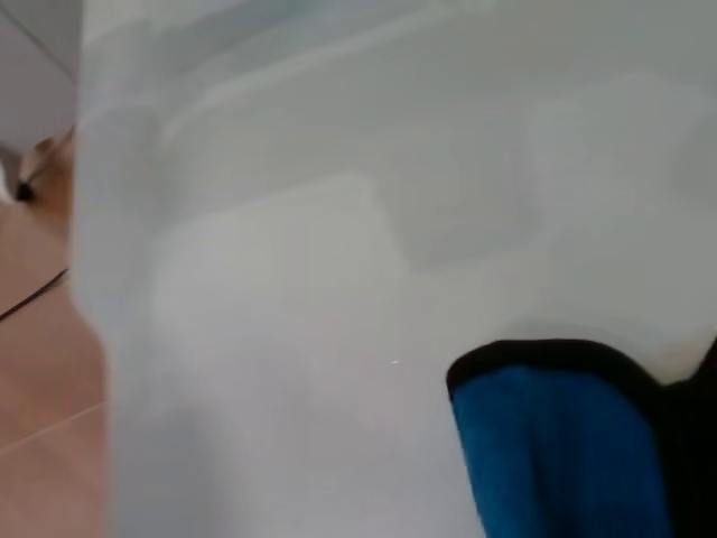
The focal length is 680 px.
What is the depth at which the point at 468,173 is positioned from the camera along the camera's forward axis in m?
0.29

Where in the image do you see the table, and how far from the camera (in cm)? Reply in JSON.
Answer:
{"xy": [337, 281], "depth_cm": 29.3}

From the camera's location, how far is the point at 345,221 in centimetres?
30.5

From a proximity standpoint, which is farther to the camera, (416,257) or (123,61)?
(123,61)

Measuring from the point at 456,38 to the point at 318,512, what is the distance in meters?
0.22

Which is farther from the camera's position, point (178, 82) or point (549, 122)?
point (178, 82)

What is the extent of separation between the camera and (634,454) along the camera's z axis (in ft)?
0.68

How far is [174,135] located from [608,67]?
0.743 ft

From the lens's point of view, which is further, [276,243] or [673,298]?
[276,243]

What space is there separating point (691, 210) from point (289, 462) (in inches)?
6.97

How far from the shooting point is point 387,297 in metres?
0.28

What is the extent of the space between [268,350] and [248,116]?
135 millimetres

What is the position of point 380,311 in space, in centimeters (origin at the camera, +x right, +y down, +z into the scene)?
(0.6, 1.7, 27.8)

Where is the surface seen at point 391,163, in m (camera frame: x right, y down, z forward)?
(0.012, -0.049, 0.308)

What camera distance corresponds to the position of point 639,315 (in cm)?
23.2

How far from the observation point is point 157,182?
36.5 centimetres

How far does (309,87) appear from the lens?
348 mm

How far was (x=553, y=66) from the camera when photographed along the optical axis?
0.948 feet
